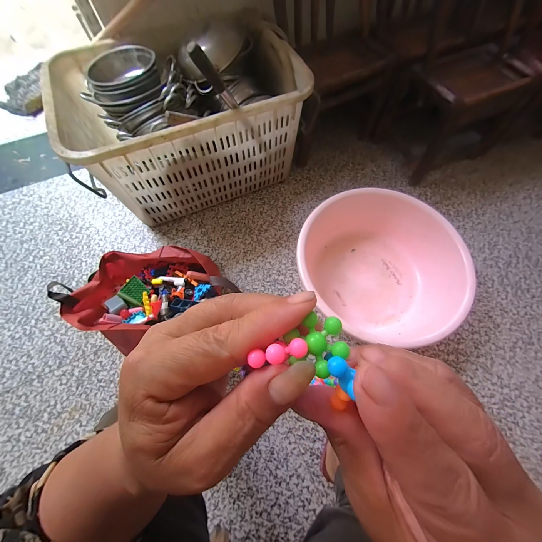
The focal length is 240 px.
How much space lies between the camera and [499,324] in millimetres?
787

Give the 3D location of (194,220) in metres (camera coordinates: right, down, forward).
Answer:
(-0.300, -0.198, 0.934)

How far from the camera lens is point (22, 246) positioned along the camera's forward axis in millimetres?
899

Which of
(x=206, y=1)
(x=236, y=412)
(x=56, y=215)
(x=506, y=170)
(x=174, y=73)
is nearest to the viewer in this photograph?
(x=236, y=412)

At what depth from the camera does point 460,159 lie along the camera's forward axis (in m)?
1.07

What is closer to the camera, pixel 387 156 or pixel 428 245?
pixel 428 245

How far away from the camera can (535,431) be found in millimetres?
669

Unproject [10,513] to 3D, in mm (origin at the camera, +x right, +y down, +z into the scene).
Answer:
(-196, 183, 179)

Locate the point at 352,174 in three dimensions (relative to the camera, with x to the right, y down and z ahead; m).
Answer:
(0.355, -0.418, 1.029)

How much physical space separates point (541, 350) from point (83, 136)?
1580 millimetres

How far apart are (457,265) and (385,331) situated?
0.940 feet

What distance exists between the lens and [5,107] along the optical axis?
3.883ft

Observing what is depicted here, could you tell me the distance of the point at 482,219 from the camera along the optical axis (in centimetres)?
95.5

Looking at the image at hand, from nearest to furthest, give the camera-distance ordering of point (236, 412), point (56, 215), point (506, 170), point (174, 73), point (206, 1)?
point (236, 412) → point (174, 73) → point (206, 1) → point (56, 215) → point (506, 170)

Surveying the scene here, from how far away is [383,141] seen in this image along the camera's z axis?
1097mm

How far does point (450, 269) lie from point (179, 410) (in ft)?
2.81

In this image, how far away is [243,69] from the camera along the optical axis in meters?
0.83

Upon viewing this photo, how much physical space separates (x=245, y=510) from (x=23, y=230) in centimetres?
122.9

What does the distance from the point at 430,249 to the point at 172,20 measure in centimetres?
115.3

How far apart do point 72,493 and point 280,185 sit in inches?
39.19

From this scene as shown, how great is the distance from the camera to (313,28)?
2.857ft

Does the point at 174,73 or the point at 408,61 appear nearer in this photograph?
the point at 174,73
